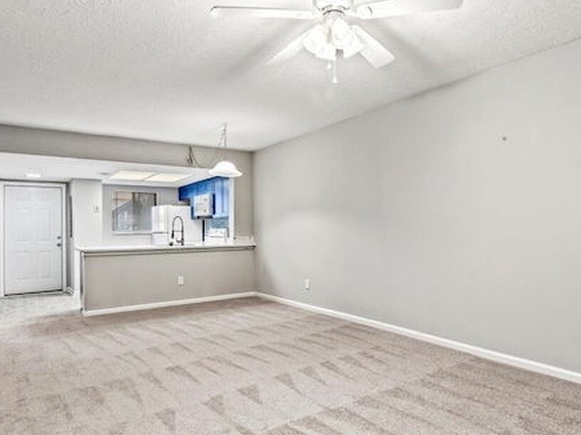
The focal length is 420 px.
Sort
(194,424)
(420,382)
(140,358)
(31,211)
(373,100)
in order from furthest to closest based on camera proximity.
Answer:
(31,211) → (373,100) → (140,358) → (420,382) → (194,424)

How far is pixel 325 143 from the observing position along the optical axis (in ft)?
17.2

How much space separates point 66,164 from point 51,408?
4134 mm

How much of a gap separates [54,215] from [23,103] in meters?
4.02

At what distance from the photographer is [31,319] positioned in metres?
5.24

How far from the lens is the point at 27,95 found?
3.93 m

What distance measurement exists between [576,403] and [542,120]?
1931 mm

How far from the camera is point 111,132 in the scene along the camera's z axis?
541 centimetres

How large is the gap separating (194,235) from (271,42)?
6.17 m

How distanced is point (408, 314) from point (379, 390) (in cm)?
144

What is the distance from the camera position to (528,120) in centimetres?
311

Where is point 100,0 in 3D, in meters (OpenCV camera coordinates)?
(-1.06, -1.22, 2.36)

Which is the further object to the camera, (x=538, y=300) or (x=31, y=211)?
(x=31, y=211)

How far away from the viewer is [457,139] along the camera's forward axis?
11.9 feet

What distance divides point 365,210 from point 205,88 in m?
2.11

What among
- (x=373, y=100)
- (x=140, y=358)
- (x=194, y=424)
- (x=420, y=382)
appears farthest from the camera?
(x=373, y=100)

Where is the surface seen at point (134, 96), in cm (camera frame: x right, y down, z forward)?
(-149, -115, 401)

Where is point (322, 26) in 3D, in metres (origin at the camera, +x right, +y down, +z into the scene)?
(0.17, -1.01, 2.18)

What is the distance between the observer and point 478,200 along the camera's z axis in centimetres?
345

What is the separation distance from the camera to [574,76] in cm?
284

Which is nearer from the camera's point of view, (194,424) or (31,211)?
(194,424)

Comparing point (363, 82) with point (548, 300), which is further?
point (363, 82)

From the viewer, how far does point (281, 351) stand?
3.65m
